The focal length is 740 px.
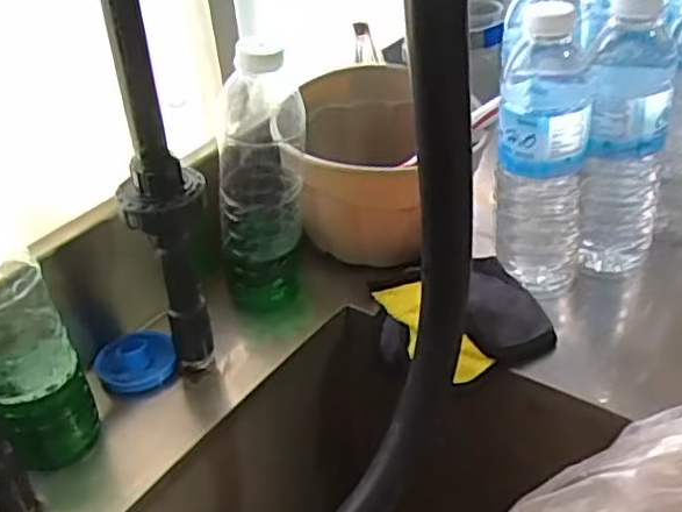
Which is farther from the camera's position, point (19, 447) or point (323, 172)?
point (323, 172)

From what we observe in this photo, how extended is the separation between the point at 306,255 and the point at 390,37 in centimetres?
32.1

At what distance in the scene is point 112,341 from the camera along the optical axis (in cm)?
53.2

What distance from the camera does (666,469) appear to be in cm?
39.6

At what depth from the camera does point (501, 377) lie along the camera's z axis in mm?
503

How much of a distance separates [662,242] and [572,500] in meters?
0.284

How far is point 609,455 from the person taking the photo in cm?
44.7

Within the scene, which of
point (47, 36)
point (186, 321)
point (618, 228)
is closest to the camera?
point (47, 36)

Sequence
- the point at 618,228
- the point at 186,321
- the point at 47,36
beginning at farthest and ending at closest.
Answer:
1. the point at 618,228
2. the point at 186,321
3. the point at 47,36

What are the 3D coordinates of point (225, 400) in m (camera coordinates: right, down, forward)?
(-0.081, 0.102, 0.517)

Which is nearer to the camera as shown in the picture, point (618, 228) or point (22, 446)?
point (22, 446)

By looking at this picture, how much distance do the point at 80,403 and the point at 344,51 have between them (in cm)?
50.5

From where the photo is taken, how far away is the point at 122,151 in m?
0.509

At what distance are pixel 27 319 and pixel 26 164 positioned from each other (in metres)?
0.128

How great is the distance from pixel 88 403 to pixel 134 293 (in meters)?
0.104

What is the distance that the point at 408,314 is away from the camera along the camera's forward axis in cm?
52.6

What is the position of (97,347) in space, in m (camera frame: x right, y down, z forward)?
(-0.175, 0.066, 0.525)

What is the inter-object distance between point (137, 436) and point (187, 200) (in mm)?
177

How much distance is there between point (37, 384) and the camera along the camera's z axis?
1.440 ft

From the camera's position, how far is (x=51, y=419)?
0.440 meters

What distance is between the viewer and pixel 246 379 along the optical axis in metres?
0.523

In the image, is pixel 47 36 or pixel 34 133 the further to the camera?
pixel 34 133

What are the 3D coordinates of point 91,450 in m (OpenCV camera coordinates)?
(-0.162, 0.126, 0.473)
